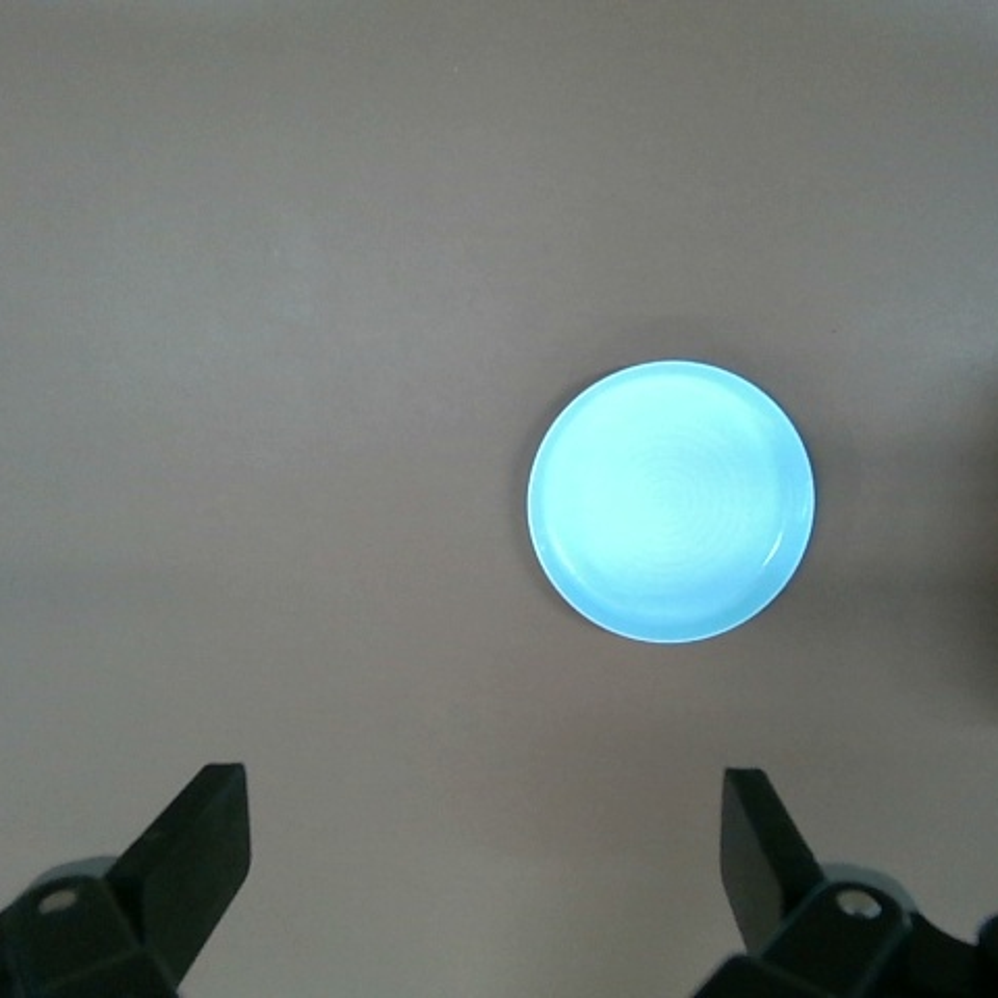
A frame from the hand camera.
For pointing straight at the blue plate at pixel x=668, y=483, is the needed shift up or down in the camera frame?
up

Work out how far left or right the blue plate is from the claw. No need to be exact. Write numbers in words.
ten centimetres right

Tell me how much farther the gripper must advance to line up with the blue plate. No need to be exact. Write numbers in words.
thirty-seven centimetres

